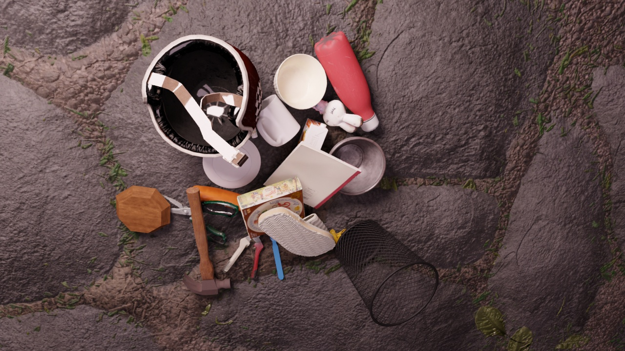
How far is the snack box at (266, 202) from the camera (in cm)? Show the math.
Edge pixels: (242, 218), (302, 197)
Physical size across the view ~ 15.0 cm
Apparent size = sqrt((302 - 242)**2 + (218 - 197)**2) = 64 px
Focal length ~ 450 px
Depth = focal length * physical size / apparent size = 450 * 15.0 / 64 = 105.5 cm
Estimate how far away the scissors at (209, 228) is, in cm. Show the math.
Edge pixels: (163, 195), (225, 242)
Physical size across the view ~ 18.8 cm
Apparent size = sqrt((225 - 163)**2 + (242 - 195)**2) = 78 px
Depth = focal length * physical size / apparent size = 450 * 18.8 / 78 = 108.5 cm
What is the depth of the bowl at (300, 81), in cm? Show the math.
Edge pixels: (301, 53), (301, 109)
Physical size across the view ~ 12.2 cm
Apparent size = 109 - 53 = 56 px
Depth = focal length * physical size / apparent size = 450 * 12.2 / 56 = 98.0 cm
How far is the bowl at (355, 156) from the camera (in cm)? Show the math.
Edge pixels: (357, 136), (357, 195)
Physical size across the view ~ 14.0 cm
Apparent size = 195 - 136 = 59 px
Depth = focal length * physical size / apparent size = 450 * 14.0 / 59 = 106.8 cm
